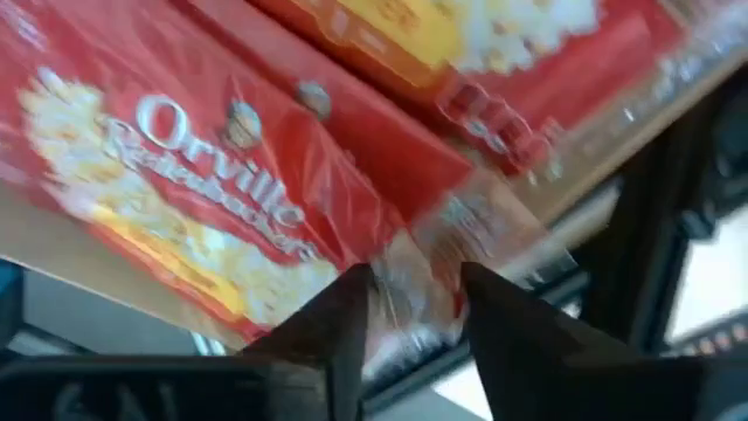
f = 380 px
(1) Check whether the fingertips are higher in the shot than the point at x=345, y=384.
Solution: Yes.
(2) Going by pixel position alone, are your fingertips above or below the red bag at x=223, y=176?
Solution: Below.
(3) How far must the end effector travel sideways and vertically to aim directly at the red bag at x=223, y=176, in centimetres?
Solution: 5.7cm left and 2.5cm up.
